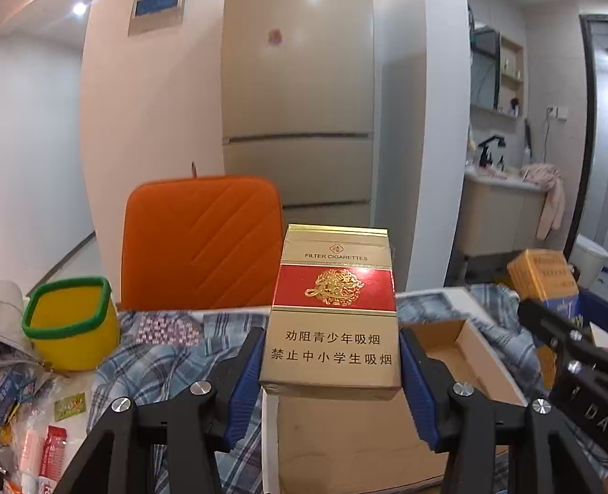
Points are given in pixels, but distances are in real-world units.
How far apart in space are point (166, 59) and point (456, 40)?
136.4 cm

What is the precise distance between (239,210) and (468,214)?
1224 mm

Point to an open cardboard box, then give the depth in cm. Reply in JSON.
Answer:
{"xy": [376, 455], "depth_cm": 19.5}

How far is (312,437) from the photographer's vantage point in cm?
21.9

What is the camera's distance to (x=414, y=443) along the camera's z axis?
0.661 feet

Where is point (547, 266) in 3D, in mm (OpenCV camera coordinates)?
(153, 11, 129)

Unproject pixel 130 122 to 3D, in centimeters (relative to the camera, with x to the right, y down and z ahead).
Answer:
(-91.8, -65.4, 117.8)

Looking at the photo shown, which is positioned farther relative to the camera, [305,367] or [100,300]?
[100,300]

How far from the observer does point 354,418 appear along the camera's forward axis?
236 mm

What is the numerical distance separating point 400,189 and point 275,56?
82.6 cm

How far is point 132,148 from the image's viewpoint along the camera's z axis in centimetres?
123.3

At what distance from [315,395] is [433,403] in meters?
0.06

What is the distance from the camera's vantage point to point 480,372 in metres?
0.26

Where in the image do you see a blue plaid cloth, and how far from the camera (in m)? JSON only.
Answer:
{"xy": [164, 368], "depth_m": 0.262}

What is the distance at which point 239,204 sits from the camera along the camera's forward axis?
1.552ft

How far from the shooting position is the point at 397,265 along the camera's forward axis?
138.5 cm

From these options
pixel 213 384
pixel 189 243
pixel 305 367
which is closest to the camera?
pixel 213 384

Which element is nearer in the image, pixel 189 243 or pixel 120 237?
pixel 189 243

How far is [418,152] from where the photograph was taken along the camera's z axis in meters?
1.08
